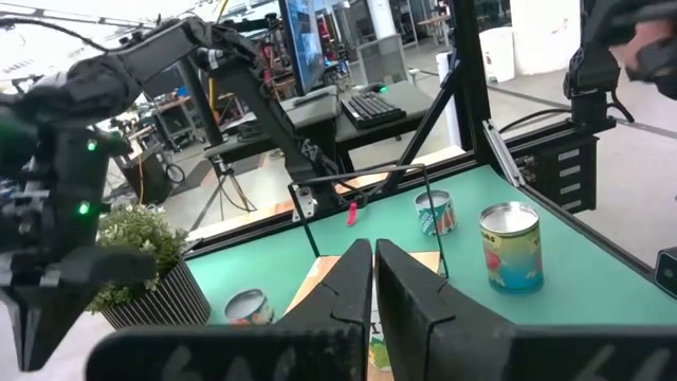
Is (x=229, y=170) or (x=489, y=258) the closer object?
(x=489, y=258)

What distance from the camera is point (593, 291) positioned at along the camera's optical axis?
0.40 m

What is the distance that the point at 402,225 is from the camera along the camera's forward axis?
2.119 feet

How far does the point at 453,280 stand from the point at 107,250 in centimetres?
41.3

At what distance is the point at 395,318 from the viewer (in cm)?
7.8

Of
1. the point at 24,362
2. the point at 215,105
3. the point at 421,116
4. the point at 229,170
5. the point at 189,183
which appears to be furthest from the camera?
the point at 189,183

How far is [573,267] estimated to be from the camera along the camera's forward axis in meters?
0.44

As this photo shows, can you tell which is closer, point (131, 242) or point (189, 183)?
point (131, 242)

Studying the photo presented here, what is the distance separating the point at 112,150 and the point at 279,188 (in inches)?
122.60

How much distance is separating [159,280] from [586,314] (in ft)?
1.81

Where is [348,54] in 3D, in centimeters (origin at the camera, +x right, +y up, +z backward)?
(8.5, 168.2, -412.4)

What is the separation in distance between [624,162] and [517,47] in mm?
2570

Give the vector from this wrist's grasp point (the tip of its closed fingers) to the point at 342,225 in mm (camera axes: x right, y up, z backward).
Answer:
(-9, -47, -606)

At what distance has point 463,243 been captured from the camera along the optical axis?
1.794 ft

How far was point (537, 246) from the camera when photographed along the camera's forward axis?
0.40 m

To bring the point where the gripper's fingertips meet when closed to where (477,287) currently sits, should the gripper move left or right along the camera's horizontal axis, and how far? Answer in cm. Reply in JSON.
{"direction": "right", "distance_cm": 17.2}

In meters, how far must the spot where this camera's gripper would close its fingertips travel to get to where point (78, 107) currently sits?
0.33

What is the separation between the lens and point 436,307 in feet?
0.21

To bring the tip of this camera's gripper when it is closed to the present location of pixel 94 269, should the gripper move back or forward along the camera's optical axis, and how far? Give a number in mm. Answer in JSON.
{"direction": "forward", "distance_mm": 150}

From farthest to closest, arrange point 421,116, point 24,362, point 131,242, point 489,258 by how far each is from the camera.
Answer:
point 421,116 > point 131,242 > point 489,258 > point 24,362

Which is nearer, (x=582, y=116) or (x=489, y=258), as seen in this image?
(x=489, y=258)

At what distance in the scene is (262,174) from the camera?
157.66 inches

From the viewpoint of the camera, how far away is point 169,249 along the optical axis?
52.6cm

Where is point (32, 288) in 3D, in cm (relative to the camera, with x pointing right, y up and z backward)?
(-24.5, -7.5, -26.8)

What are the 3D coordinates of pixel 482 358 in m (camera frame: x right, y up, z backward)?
(0.017, -0.020, -0.041)

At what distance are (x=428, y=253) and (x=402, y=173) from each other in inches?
12.81

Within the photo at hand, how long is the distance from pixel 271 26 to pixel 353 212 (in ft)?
2.88
